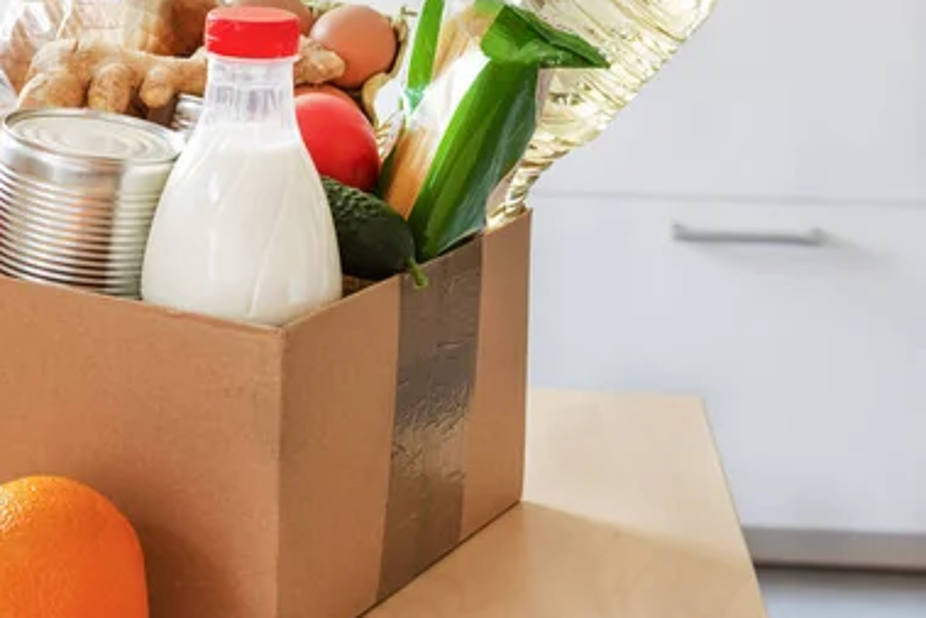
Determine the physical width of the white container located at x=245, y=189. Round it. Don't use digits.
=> seven centimetres
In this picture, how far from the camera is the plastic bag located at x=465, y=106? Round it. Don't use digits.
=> one hundred forty-six centimetres
